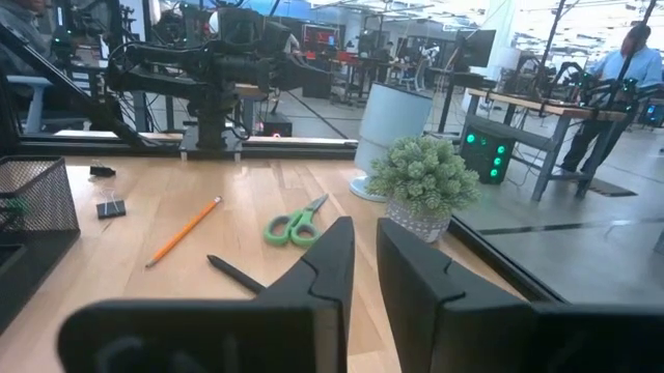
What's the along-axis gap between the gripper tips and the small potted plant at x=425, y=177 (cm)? around 30.9 centimetres
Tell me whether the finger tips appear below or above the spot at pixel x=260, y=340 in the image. above
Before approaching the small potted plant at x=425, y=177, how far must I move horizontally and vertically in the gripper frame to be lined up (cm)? right 11.0 centimetres; down 8.5 centimetres
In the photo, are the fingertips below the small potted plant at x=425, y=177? yes
